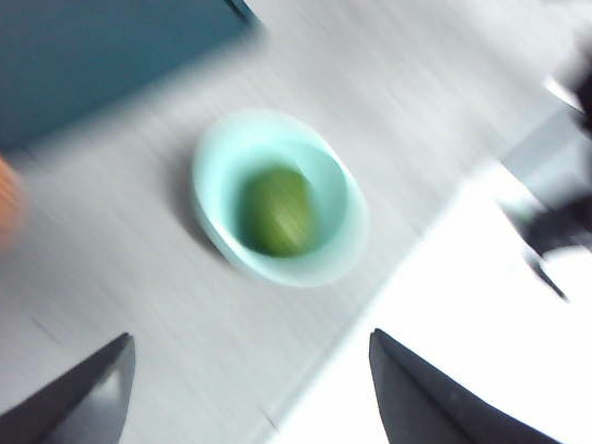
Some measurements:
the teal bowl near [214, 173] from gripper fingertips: 25.3 cm
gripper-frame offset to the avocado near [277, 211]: 1.6 cm right / 3.9 cm down / 22.0 cm forward
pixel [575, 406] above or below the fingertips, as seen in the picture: below
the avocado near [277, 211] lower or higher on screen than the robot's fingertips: higher
